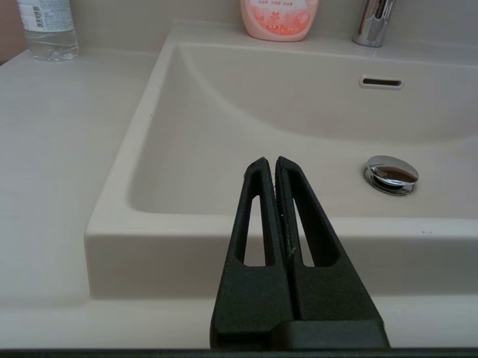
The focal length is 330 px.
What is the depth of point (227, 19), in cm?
52.1
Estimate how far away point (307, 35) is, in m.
0.52
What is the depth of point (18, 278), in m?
0.20
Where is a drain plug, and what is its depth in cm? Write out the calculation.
Location: (392, 173)
Edges: (366, 164), (414, 186)
Size in pixels = √((414 - 366)² + (186 - 164)²) = 53 px
True size ≈ 6.8 cm
Distance = focal length × true size / size in pixels = 330 × 6.8 / 53 = 42.3 cm
